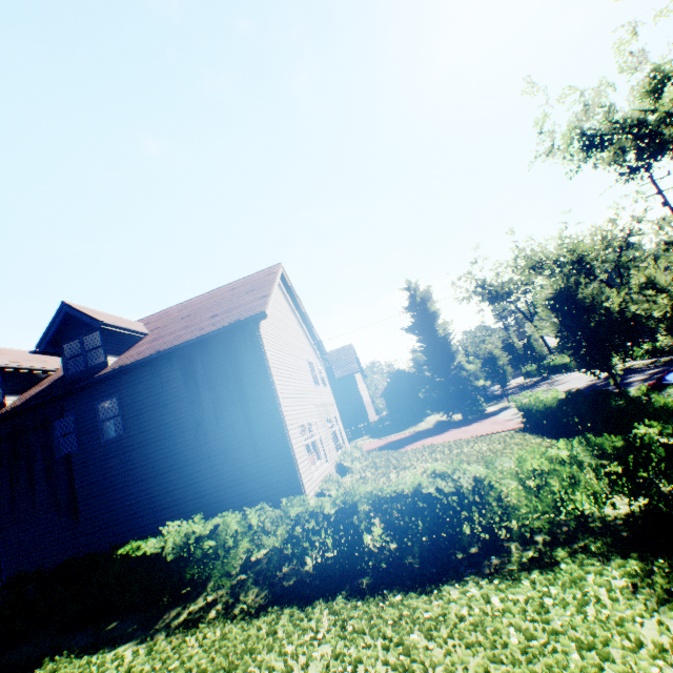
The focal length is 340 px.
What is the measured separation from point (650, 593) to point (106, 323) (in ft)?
53.6

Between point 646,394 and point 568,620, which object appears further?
point 646,394

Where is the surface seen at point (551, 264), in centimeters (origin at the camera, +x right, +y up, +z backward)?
(2265, 759, -3544)

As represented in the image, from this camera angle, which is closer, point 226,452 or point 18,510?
point 226,452

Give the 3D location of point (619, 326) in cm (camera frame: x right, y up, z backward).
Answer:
(1285, 45, -1526)

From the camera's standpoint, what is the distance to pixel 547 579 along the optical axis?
5160 millimetres

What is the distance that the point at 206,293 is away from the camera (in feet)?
61.5

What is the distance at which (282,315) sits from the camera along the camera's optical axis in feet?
53.9

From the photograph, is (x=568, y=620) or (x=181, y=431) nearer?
(x=568, y=620)

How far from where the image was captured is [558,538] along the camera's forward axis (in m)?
6.20

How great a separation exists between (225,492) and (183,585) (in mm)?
4205

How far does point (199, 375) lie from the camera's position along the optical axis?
12.5m

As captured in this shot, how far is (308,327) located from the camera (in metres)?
21.1

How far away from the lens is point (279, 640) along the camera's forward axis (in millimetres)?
5133

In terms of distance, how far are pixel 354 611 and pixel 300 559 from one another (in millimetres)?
1932

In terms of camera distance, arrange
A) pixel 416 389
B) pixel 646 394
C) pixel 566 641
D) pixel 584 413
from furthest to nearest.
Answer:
pixel 416 389
pixel 584 413
pixel 646 394
pixel 566 641

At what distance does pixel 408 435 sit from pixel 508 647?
82.3ft

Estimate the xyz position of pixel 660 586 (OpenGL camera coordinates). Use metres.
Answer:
(4.30, -3.31, -4.46)

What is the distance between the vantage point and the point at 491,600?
495 cm

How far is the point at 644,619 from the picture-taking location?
4012 millimetres

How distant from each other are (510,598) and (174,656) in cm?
534

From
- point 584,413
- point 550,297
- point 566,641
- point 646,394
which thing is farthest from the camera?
point 550,297

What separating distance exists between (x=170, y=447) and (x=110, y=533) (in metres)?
3.68
